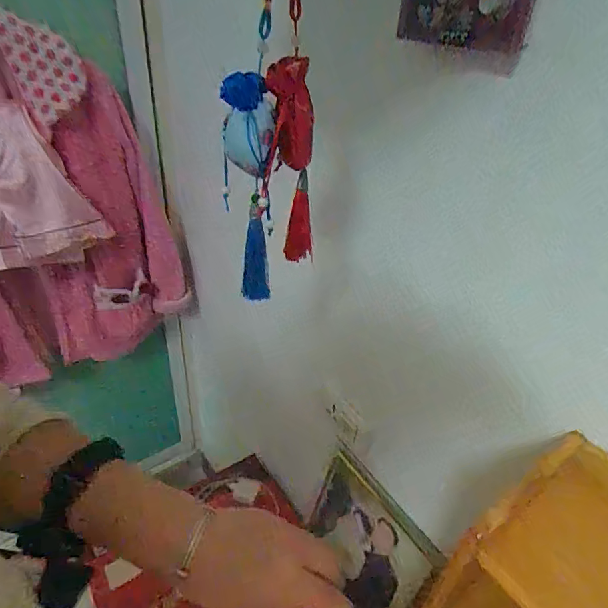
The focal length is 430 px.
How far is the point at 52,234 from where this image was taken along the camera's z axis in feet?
2.442

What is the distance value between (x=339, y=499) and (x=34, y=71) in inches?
33.19

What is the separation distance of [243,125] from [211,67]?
0.174 feet

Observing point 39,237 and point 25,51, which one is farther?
point 39,237

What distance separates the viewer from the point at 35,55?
0.647 meters

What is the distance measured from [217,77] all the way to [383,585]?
2.438 feet

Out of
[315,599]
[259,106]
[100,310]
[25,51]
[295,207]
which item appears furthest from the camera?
[100,310]

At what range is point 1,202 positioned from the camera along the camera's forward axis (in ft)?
2.312

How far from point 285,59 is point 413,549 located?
697mm

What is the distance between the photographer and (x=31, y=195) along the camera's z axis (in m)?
0.703

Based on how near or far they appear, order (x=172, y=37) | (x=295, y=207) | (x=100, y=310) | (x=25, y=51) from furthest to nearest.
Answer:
(x=100, y=310), (x=25, y=51), (x=295, y=207), (x=172, y=37)

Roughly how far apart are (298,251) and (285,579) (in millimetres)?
631

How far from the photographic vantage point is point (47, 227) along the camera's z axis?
735 millimetres

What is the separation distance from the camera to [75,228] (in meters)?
0.749

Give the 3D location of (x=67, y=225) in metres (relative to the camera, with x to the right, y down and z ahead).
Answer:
(-0.402, -0.133, 0.739)

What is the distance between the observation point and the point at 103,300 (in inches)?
34.65

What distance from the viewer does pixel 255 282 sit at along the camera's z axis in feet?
1.379

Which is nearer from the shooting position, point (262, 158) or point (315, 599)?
point (262, 158)

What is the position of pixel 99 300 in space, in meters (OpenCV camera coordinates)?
(-0.409, -0.007, 0.870)

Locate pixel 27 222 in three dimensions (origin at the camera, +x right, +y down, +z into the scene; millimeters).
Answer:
(-464, -137, 728)

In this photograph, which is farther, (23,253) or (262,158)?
(23,253)

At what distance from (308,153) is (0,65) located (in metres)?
0.606

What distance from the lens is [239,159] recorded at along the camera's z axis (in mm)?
330
